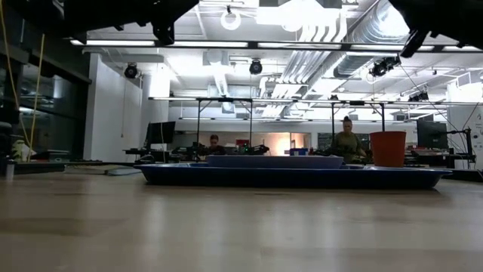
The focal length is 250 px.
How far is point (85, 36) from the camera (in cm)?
43.4
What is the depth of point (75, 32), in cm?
41.0
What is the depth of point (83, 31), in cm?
42.9
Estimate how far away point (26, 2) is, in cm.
37.0
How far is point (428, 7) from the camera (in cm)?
37.7
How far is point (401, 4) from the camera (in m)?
0.409
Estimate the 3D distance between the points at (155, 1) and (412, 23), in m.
0.421
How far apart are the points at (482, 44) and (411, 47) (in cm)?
9.5
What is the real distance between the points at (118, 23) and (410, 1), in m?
0.478
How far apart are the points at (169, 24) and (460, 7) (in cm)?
46.1
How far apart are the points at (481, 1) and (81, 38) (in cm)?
64.5
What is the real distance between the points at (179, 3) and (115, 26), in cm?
11.6
